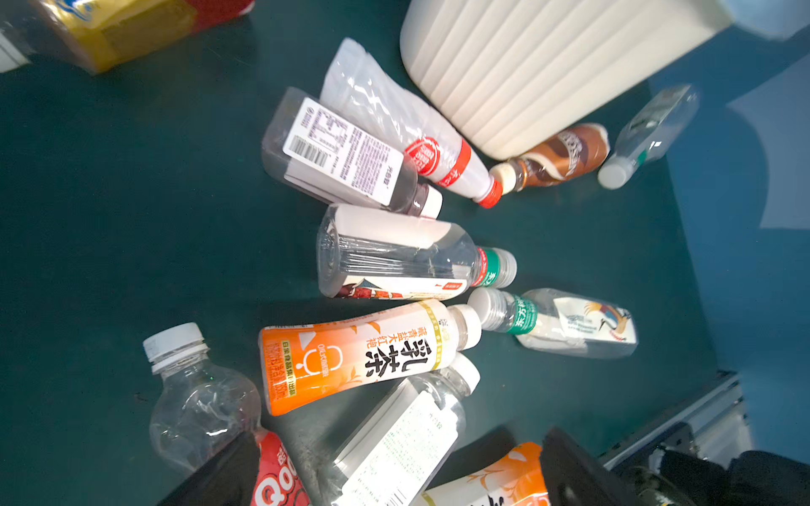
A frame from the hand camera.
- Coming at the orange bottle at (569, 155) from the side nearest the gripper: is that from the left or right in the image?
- Left.
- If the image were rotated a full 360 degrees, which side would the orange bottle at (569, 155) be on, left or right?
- Right.
